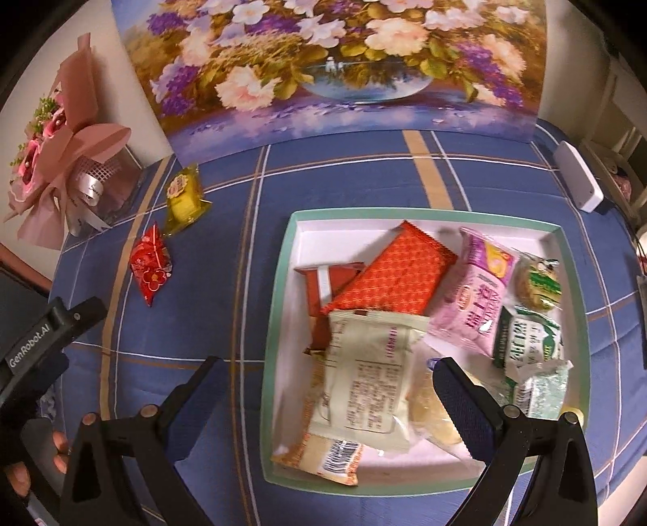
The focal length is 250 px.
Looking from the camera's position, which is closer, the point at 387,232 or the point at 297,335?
the point at 297,335

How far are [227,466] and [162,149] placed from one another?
0.541 metres

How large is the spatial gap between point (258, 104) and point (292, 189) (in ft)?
0.469

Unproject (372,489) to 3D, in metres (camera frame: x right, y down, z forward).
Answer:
(0.033, 0.152, 0.136)

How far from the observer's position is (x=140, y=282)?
0.228 metres

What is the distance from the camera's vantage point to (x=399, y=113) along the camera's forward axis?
0.892 feet

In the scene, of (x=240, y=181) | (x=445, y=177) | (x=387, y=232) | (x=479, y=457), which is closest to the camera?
(x=479, y=457)

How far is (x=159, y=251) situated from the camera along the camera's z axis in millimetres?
225

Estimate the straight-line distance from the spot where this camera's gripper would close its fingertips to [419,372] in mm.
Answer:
61

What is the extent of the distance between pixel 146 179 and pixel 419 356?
0.543m

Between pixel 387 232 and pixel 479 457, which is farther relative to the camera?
pixel 387 232

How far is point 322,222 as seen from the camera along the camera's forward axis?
0.230 metres

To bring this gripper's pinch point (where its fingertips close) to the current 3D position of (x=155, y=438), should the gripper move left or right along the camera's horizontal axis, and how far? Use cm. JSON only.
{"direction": "left", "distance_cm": 5.0}

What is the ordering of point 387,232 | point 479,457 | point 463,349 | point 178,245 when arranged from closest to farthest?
point 479,457
point 463,349
point 387,232
point 178,245

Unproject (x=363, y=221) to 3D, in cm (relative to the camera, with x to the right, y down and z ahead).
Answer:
(3.4, -5.9, 22.6)

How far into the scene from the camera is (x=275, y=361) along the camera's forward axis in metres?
0.184

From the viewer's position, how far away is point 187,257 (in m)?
0.263

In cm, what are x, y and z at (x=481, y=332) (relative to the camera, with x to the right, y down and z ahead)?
(11.4, 3.5, 15.6)

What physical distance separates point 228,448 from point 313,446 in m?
0.102

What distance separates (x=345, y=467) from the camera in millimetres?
136

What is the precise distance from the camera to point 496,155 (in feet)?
0.849

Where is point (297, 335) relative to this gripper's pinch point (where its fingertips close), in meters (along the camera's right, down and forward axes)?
(-0.027, 0.007, 0.078)

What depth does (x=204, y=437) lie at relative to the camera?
18.4 cm

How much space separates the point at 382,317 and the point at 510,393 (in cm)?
11.8

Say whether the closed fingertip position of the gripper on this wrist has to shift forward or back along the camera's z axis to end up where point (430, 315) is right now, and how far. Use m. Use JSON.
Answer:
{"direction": "forward", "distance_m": 0.046}

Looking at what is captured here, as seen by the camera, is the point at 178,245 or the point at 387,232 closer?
the point at 387,232

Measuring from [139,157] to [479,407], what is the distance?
0.619 metres
